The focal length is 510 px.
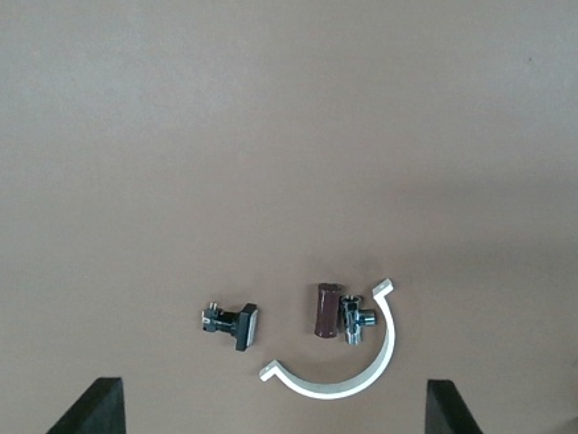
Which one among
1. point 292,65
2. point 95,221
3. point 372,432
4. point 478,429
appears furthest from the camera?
point 372,432

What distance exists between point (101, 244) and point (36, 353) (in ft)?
0.555

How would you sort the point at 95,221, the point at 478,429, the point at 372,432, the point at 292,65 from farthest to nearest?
1. the point at 372,432
2. the point at 95,221
3. the point at 292,65
4. the point at 478,429

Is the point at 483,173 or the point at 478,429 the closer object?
the point at 478,429

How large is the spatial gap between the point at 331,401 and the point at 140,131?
0.410m

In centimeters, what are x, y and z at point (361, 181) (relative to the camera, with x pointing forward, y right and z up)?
(60.6, 8.7, 4.2)

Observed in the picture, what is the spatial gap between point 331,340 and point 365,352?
47 millimetres

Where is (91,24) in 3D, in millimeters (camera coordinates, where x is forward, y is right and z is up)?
(581, -221, 217)

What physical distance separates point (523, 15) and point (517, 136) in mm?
137

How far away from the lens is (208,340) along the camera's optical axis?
0.647m

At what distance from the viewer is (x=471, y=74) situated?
1.906 ft

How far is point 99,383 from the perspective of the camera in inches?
6.22

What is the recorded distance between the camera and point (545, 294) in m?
0.627

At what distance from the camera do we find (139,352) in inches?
25.66

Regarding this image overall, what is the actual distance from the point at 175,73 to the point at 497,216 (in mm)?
416

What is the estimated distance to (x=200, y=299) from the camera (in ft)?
2.093

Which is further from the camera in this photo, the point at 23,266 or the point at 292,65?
the point at 23,266

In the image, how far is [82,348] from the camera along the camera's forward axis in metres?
0.652

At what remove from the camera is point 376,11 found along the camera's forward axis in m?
0.571

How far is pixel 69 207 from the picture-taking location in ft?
2.036

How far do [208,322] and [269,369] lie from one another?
0.316ft

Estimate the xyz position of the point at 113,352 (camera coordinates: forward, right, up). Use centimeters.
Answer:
(65.3, -22.1, -17.1)

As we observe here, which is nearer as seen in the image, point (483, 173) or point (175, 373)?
point (483, 173)
